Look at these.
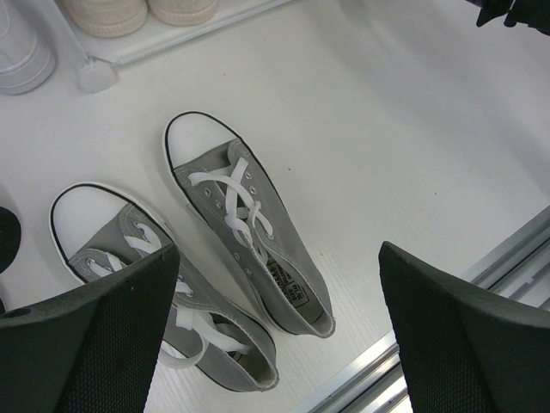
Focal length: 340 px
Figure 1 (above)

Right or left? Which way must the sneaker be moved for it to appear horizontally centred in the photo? Right.
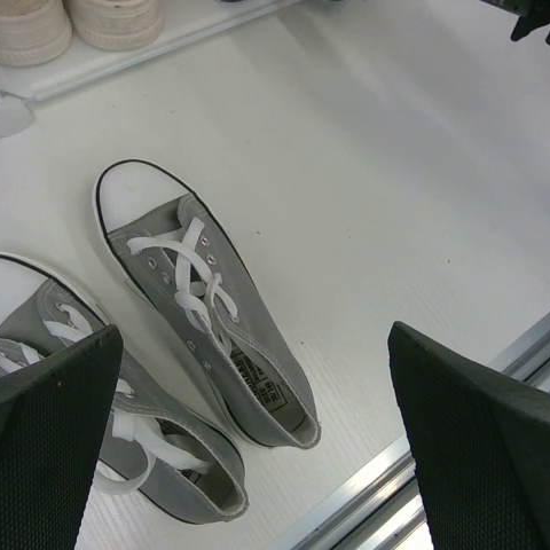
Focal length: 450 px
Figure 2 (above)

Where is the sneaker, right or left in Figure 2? Left.
